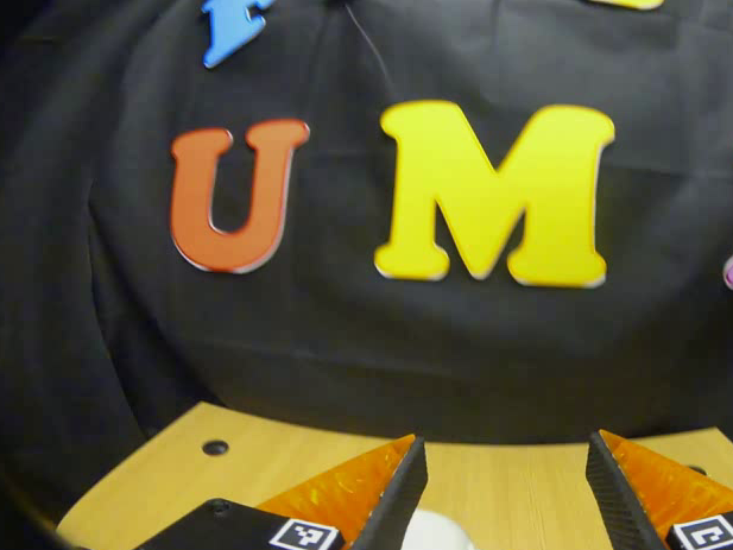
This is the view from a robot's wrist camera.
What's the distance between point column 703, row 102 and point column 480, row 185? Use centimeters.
40.0 cm
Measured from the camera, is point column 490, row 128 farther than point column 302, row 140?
no
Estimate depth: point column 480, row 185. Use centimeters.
47.7 cm
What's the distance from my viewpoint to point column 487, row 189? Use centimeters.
47.5 cm
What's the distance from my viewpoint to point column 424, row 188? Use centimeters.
50.0 cm
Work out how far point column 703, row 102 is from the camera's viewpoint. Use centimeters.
34.4 cm
